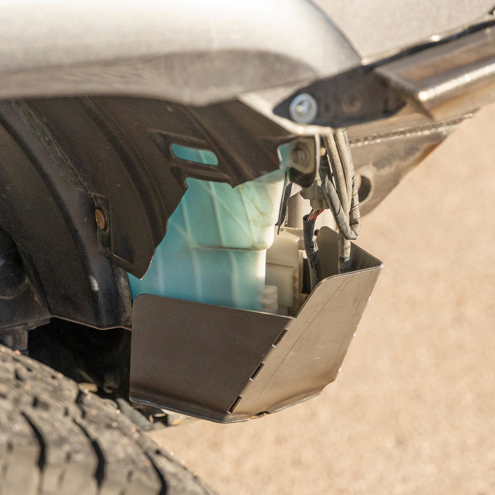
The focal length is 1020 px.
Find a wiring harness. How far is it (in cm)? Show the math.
Position in the image: (335, 201)
Edge pixels: (312, 289), (341, 128)
Size in pixels = √((341 − 312)² + (289 − 128)²) = 164 px
Real size ≈ 19.1 cm
Depth = focal length × real size / size in pixels = 1020 × 19.1 / 164 = 118.8 cm
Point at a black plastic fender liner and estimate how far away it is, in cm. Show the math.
Position in the image: (150, 162)
Edge pixels: (71, 168), (298, 136)
Size in pixels = √((298 − 71)² + (168 − 136)²) = 229 px
Real size ≈ 27.0 cm
Depth = focal length × real size / size in pixels = 1020 × 27.0 / 229 = 120.3 cm
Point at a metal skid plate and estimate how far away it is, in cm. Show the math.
Position in the image: (247, 346)
Edge pixels: (130, 385), (366, 304)
Size in pixels = √((366 − 130)² + (385 − 304)²) = 250 px
Real size ≈ 31.4 cm
Depth = focal length × real size / size in pixels = 1020 × 31.4 / 250 = 128.1 cm
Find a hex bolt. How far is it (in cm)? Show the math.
Position in the image: (303, 109)
Edge pixels: (298, 123), (309, 94)
Size in pixels = √((309 − 298)² + (123 − 94)²) = 31 px
Real size ≈ 3.1 cm
Depth = focal length × real size / size in pixels = 1020 × 3.1 / 31 = 102.0 cm
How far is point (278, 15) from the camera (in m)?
1.029
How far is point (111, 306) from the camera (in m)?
1.338
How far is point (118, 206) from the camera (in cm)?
125.5
